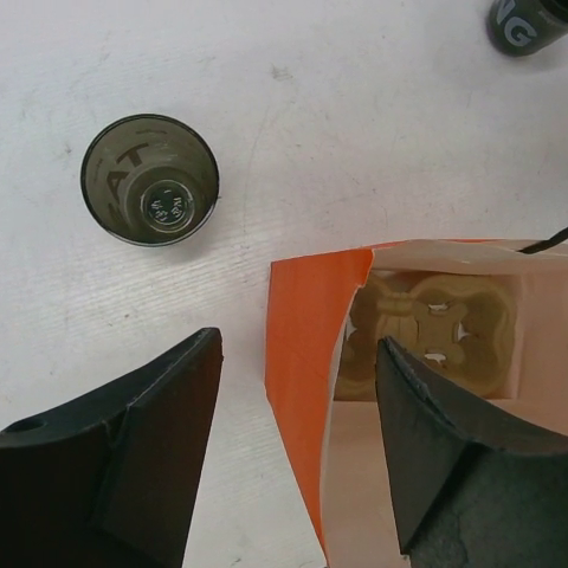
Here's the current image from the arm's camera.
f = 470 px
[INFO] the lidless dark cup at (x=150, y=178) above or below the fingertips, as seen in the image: Above.
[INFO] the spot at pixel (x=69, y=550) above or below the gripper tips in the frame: Below.
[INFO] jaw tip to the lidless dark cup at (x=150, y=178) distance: 11.6 inches.
